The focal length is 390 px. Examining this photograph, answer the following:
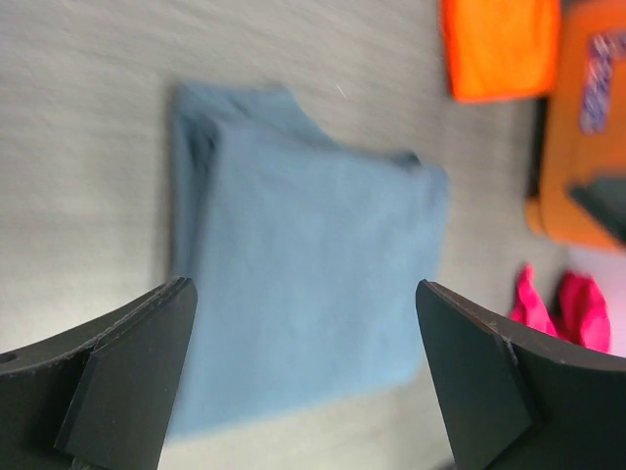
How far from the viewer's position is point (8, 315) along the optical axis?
0.684ft

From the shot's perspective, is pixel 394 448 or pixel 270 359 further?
pixel 394 448

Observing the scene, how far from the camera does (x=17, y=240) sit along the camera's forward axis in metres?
0.207

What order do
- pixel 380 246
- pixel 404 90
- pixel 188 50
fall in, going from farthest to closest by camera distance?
pixel 404 90 > pixel 380 246 > pixel 188 50

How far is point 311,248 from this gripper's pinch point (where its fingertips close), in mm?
134

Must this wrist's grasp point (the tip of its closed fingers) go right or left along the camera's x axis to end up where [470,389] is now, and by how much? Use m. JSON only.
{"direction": "right", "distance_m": 0.044}

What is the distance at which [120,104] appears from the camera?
0.758 feet

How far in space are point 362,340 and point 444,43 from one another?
1.069ft

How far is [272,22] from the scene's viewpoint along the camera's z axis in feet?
0.941

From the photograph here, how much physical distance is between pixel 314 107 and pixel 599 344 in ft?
1.999

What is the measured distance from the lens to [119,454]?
8.9cm

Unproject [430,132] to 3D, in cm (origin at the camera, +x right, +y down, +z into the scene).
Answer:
(12.7, -11.3, 41.6)

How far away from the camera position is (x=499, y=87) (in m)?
0.456

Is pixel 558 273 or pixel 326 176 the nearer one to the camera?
pixel 326 176

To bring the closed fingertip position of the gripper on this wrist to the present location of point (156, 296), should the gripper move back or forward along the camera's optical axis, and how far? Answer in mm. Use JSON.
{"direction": "back", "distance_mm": 33}

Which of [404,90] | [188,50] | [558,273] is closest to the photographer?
[188,50]

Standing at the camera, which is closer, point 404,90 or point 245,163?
point 245,163

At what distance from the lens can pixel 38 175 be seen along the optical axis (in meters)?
0.210

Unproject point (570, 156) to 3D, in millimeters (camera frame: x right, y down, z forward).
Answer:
(347, -109, 514)

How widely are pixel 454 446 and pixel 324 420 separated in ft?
0.919

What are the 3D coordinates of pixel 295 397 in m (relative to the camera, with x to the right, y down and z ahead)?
(-0.014, 0.124, 0.297)

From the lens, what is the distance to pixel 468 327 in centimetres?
10.0

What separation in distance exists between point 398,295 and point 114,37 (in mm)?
285

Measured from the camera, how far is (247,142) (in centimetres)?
24.6

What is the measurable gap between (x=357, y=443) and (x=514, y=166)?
416 mm

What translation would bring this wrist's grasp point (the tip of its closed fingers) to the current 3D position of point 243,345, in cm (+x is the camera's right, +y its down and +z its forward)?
(-4.5, 5.5, 11.2)

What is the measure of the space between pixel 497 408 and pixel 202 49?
0.871ft
